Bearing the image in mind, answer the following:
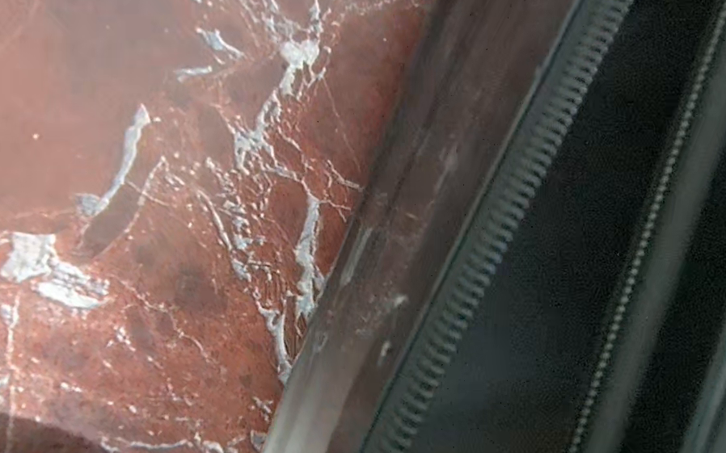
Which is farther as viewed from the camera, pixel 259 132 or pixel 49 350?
pixel 259 132

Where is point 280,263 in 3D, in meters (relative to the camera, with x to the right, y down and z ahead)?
(-0.031, 0.013, 0.192)

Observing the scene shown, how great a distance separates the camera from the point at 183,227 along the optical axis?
17.6cm

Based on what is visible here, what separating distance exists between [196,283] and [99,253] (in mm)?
32

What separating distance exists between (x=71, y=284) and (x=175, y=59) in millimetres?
76

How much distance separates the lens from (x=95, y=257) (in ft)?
0.54

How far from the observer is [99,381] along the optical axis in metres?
0.16

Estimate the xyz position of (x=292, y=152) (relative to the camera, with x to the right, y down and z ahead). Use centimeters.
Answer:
(-2.6, -2.4, 19.5)

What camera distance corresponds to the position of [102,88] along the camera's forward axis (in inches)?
6.54

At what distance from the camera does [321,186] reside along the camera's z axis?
0.20 meters

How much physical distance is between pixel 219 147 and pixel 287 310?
2.31 inches

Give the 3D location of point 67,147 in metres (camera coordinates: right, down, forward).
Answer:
(-0.092, -0.023, 0.160)

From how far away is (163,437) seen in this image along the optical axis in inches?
6.74

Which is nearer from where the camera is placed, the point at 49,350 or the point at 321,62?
the point at 49,350

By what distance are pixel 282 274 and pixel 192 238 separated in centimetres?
3.4

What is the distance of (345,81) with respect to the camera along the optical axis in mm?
206

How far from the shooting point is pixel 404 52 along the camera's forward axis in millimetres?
218

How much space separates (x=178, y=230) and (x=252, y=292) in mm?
33

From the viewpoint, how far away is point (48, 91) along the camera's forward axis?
0.16m

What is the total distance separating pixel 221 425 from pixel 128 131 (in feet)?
0.32
